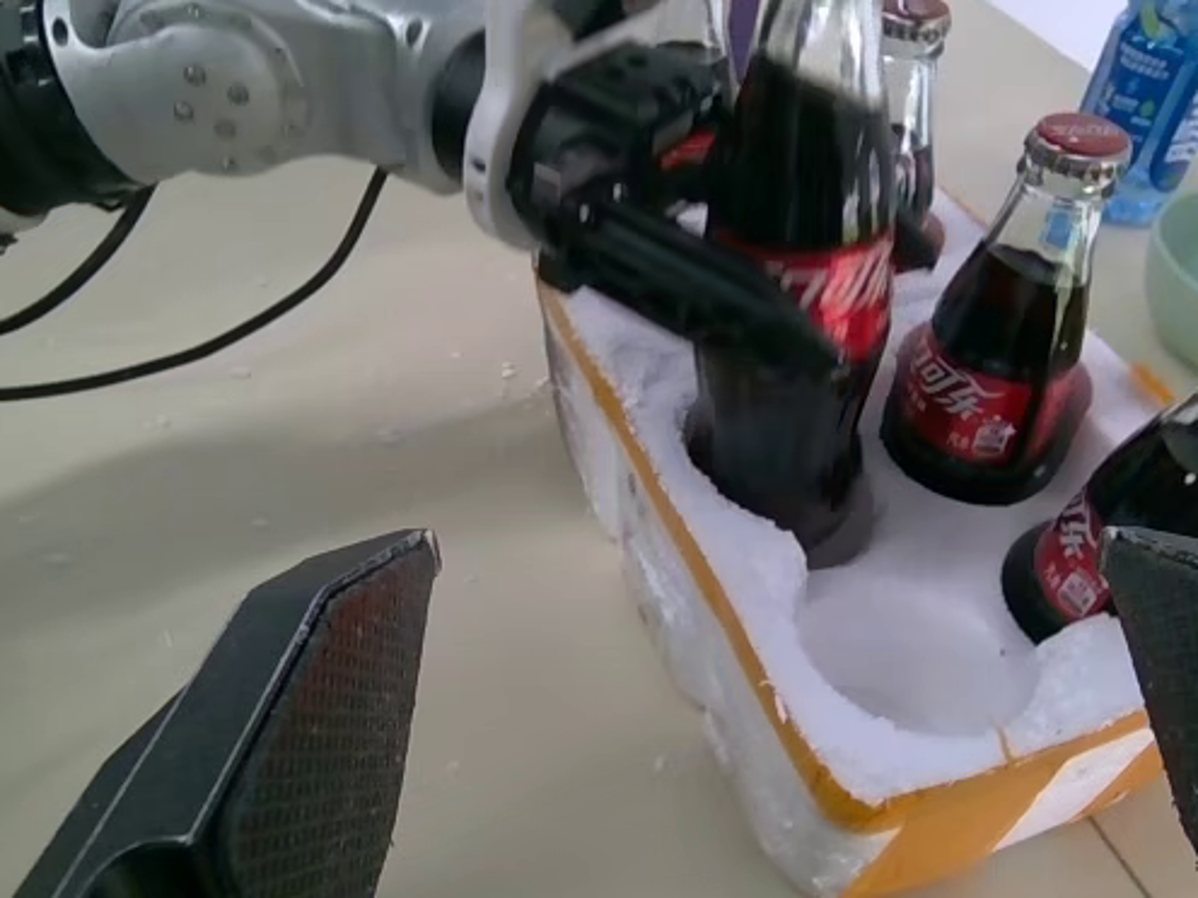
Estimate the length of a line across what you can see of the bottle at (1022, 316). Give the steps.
True size: about 12.3 cm
Opposite edges: (940, 490), (1113, 126)
Size in the image = sqrt((1113 - 940)^2 + (490 - 126)^2) = 403 px
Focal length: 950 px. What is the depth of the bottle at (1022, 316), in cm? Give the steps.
Distance from the camera = focal length * true size / size in the image = 950 * 12.3 / 403 = 29.0 cm
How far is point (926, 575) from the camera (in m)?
0.315
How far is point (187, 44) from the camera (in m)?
0.248
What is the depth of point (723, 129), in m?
0.237
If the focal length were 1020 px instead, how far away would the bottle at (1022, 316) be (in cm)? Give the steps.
Distance from the camera = focal length * true size / size in the image = 1020 * 12.3 / 403 = 31.1 cm
